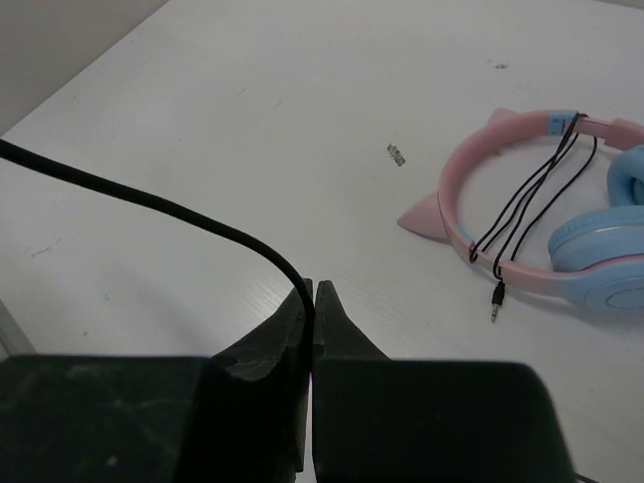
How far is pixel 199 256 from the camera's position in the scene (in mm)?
407

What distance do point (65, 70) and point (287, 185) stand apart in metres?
0.470

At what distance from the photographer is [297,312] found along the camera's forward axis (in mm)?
106

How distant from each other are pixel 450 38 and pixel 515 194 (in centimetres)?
24.6

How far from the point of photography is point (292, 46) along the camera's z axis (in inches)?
21.47

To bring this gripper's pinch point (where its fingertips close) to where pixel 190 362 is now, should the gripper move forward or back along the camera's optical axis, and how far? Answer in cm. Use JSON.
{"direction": "back", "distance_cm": 11.6}

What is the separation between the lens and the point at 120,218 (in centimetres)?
45.6

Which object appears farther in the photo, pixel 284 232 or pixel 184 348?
pixel 284 232

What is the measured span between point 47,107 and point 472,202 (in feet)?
2.103

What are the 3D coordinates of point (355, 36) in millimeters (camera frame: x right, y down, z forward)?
(33, -271, 527)

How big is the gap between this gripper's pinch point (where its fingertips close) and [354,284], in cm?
21.0

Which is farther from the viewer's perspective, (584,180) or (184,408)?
(584,180)

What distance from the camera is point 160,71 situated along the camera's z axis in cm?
58.4

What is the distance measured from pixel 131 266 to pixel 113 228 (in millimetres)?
64

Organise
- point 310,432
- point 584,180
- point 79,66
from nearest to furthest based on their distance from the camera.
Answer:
point 310,432 → point 584,180 → point 79,66

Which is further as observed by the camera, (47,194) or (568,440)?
(47,194)

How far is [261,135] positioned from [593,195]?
351 millimetres

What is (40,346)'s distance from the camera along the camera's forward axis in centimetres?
39.7

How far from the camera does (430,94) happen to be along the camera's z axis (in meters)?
0.448

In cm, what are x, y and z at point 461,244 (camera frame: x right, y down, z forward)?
(10.6, 0.4, 32.1)

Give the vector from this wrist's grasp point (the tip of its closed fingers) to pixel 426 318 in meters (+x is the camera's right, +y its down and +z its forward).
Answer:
(0.085, 0.047, 0.179)

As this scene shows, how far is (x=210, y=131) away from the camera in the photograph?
496 millimetres

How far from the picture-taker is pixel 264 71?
0.532 metres

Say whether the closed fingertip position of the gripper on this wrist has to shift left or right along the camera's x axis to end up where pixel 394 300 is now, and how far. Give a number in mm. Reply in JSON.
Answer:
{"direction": "right", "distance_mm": 61}

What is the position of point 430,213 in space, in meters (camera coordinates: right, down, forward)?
(0.089, -0.022, 0.353)

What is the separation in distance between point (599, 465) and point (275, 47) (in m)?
0.571

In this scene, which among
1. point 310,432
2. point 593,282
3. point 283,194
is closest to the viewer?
point 310,432
